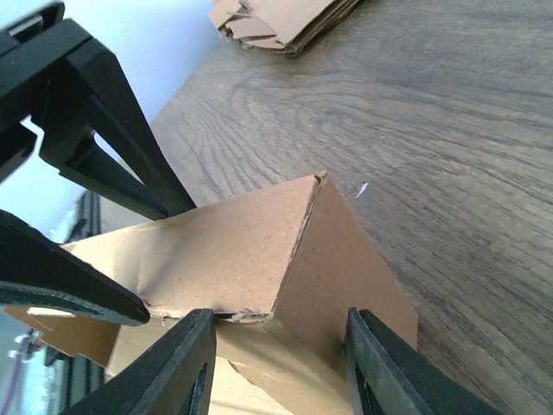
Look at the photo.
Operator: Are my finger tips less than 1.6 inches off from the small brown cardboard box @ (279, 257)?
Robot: Yes
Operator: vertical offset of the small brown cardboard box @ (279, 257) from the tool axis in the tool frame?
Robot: 0.8 inches up
